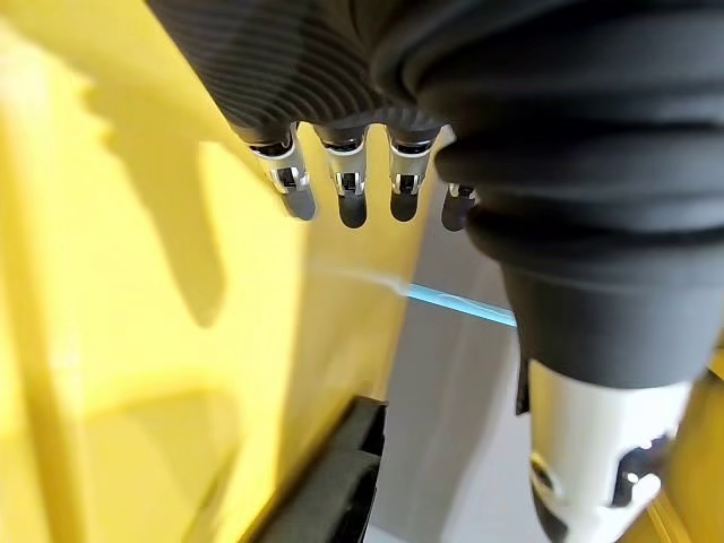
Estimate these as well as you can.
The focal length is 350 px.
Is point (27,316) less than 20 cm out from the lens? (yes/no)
yes
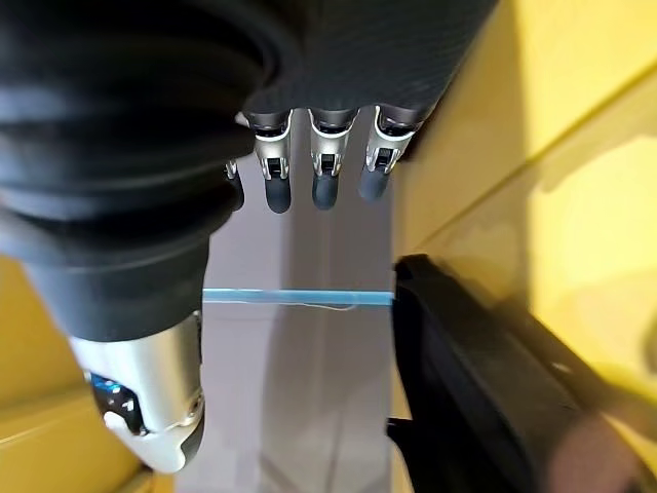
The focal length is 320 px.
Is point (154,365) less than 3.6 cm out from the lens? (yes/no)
no
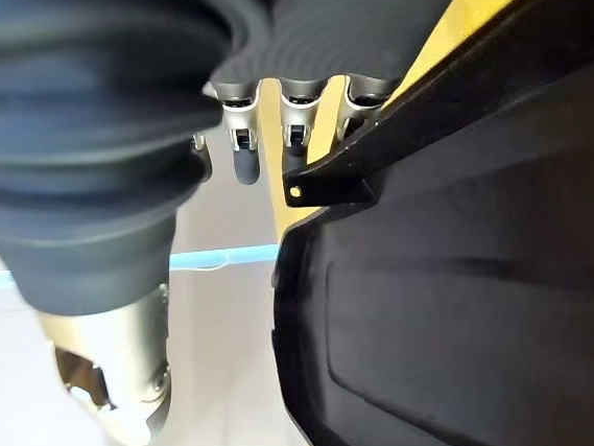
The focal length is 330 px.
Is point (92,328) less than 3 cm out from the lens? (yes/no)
no
